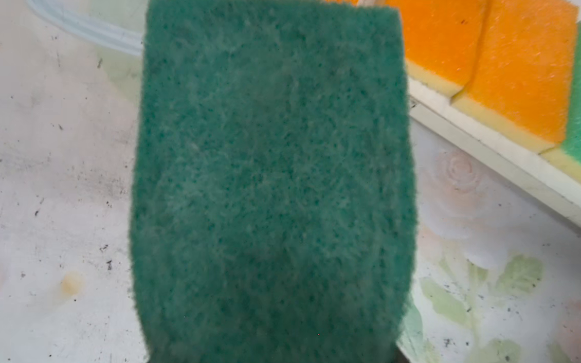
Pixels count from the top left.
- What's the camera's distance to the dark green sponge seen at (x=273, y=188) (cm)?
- 8.4 cm.
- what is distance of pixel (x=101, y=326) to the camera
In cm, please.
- 21.3 cm.
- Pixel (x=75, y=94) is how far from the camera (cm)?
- 23.9 cm.
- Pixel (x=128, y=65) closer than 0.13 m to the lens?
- No.
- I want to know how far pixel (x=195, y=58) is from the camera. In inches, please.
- 3.4 in.
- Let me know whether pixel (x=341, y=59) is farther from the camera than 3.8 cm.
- Yes.
